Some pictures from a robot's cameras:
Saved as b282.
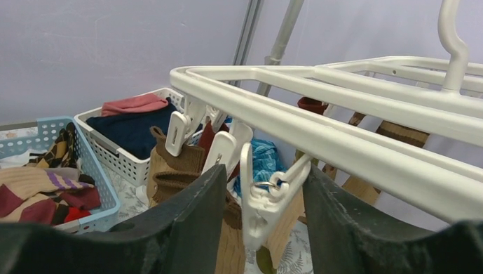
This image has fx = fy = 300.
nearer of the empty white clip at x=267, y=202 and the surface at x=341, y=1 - the empty white clip at x=267, y=202
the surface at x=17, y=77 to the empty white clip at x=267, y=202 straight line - 0.791 m
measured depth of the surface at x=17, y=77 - 0.720 m
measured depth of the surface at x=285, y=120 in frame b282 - 0.139 m
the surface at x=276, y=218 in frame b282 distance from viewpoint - 0.143 m
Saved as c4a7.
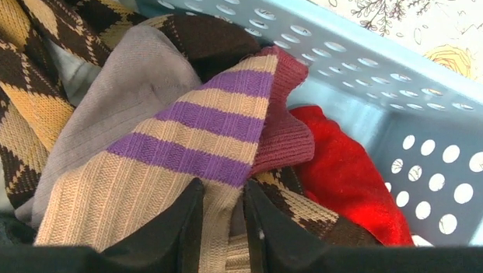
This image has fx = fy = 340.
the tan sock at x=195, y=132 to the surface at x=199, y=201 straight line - 0.030 m
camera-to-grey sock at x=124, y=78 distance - 0.147 m
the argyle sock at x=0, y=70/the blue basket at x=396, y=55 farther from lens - the argyle sock
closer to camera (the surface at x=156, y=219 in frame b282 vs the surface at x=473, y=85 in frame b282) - the surface at x=156, y=219 in frame b282
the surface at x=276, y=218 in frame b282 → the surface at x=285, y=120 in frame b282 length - 0.046 m
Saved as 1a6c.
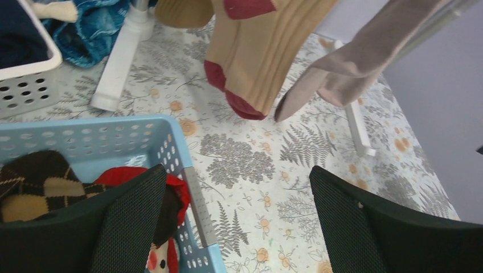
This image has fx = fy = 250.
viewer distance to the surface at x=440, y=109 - 0.730 m
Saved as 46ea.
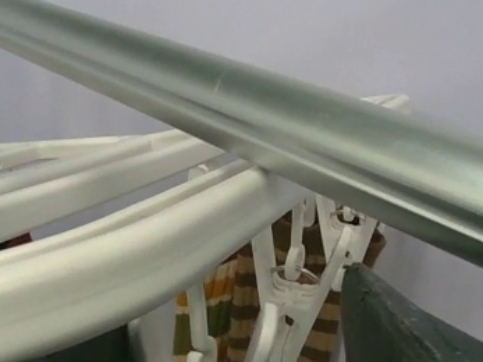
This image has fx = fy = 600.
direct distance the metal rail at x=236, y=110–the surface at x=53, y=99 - 0.529 m
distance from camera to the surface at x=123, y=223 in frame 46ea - 0.109 m
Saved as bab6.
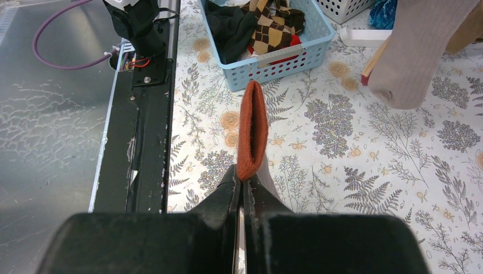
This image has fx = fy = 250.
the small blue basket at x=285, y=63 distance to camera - 0.453 m
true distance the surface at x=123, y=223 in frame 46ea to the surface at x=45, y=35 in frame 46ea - 0.095 m
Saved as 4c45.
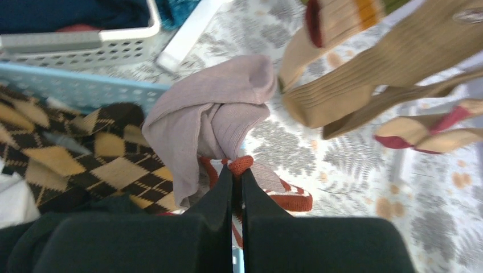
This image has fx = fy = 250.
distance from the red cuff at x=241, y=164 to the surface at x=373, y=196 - 0.429 m
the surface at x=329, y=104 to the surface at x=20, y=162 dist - 0.356 m
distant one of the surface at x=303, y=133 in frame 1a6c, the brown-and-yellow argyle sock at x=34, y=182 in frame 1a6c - the surface at x=303, y=133 in frame 1a6c
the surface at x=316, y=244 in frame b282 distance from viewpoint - 0.111 m
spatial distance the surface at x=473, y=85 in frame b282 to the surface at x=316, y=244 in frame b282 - 0.257 m
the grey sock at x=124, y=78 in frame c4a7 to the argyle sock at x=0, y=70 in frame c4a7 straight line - 0.053 m
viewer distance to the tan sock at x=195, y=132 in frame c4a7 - 0.142 m
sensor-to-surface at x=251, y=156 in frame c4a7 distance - 0.140 m
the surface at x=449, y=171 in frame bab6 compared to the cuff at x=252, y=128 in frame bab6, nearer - the cuff at x=252, y=128 in frame bab6
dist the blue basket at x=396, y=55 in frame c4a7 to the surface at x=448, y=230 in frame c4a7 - 0.081 m
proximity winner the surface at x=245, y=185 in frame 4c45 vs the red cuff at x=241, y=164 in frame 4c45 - the surface at x=245, y=185 in frame 4c45
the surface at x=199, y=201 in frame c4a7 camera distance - 0.127 m
